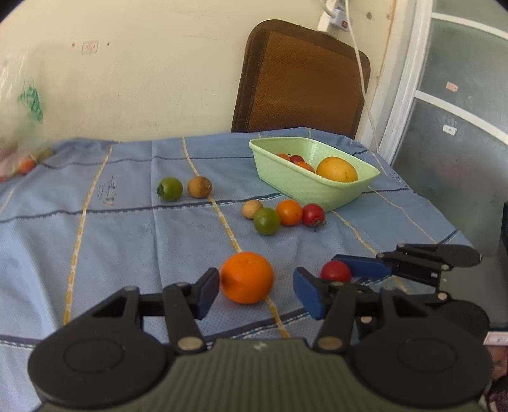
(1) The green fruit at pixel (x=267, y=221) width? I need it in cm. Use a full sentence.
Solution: A grasp on the green fruit at pixel (x=267, y=221) requires a jaw opening of about 2.7 cm.
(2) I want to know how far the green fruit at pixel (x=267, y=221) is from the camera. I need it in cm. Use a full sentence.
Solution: The distance between the lens and the green fruit at pixel (x=267, y=221) is 23.5 cm.
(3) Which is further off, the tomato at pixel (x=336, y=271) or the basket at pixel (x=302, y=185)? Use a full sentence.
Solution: Out of the tomato at pixel (x=336, y=271) and the basket at pixel (x=302, y=185), the one further from the camera is the basket.
